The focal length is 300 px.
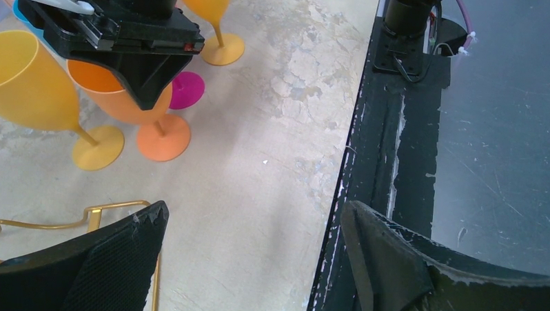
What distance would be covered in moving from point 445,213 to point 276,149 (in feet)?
0.721

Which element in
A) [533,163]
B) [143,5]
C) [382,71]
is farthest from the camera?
[382,71]

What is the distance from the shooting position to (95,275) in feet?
0.289

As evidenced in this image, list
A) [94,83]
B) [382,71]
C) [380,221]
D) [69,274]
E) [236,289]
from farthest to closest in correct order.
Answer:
[382,71] → [236,289] → [94,83] → [380,221] → [69,274]

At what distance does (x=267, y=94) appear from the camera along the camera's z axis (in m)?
0.452

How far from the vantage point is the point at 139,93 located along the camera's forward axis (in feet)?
0.836

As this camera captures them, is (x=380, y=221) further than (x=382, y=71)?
No

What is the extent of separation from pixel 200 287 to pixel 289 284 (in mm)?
98

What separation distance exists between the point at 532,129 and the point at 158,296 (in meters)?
0.509

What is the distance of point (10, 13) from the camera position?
0.600m

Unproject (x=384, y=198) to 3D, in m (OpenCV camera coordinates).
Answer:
(0.133, 0.052, 0.357)

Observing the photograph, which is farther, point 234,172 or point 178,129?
point 178,129

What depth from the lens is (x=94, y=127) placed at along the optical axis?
0.438 m

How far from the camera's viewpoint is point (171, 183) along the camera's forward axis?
39.0cm

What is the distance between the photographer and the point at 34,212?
0.382 m

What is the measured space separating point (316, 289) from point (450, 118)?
0.944 ft

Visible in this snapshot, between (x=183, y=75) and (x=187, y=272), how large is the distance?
0.302 meters

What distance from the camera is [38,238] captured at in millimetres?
366

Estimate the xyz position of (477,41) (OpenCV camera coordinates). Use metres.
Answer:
(0.322, -0.182, 0.466)

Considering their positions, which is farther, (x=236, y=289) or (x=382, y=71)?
(x=382, y=71)

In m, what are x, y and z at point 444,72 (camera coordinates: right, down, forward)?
(0.254, -0.123, 0.439)

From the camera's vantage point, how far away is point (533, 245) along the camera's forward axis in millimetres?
318

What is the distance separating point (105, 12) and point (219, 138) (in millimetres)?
261
